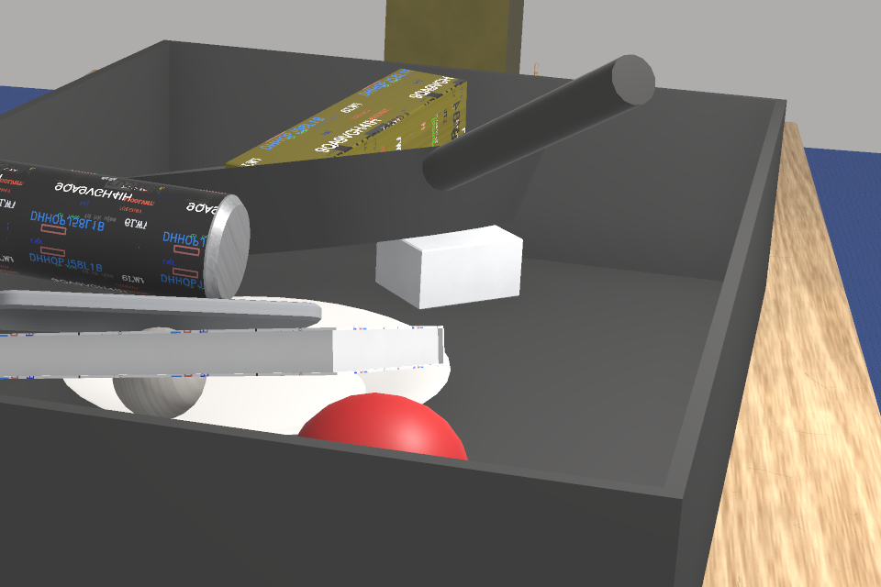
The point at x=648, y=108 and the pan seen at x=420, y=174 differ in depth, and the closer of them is the pan seen at x=420, y=174.
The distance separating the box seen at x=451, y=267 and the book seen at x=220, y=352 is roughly 40.7 cm.
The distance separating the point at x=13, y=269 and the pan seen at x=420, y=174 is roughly 20.4 cm.
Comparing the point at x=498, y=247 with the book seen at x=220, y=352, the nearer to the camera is the book seen at x=220, y=352.
